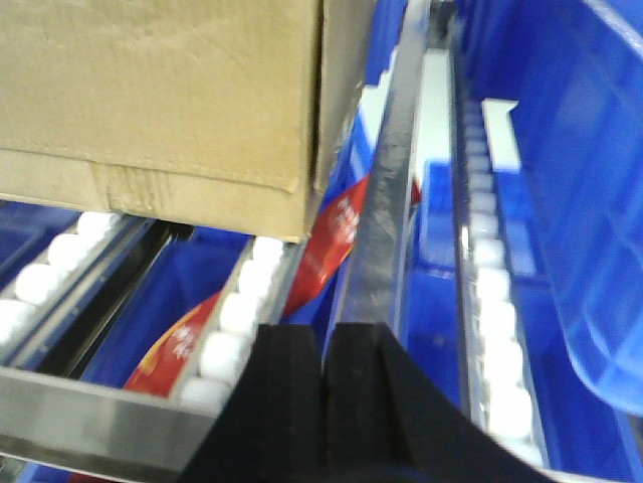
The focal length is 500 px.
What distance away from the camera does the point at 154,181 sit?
375mm

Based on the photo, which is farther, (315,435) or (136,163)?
(136,163)

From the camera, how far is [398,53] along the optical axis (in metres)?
0.698

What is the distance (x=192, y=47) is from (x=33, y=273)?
200 millimetres

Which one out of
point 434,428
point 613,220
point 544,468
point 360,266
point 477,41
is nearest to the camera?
point 434,428

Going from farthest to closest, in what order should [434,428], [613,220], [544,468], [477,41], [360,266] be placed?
[477,41], [360,266], [613,220], [544,468], [434,428]

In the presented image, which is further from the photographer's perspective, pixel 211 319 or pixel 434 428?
pixel 211 319

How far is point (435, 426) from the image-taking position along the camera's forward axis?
0.076 metres

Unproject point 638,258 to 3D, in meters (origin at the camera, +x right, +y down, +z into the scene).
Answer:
(0.161, 0.017, 0.254)

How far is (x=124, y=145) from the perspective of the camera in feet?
1.162

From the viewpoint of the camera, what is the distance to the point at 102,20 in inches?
11.97

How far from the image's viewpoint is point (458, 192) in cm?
48.1

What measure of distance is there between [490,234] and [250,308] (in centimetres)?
21.4

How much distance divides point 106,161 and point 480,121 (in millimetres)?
431

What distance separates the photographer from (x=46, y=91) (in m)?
0.339

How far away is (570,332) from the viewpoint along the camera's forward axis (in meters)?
0.311

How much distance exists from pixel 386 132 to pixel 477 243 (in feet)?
0.523

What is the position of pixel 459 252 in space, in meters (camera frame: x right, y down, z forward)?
(0.112, 0.022, 0.403)

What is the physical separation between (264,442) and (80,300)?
0.339 m

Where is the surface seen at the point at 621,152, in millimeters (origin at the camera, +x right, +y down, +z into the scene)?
(173, -42, 289)

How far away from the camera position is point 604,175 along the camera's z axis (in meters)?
0.308

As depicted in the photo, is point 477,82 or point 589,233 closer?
point 589,233

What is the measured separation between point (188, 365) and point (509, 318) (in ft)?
0.700
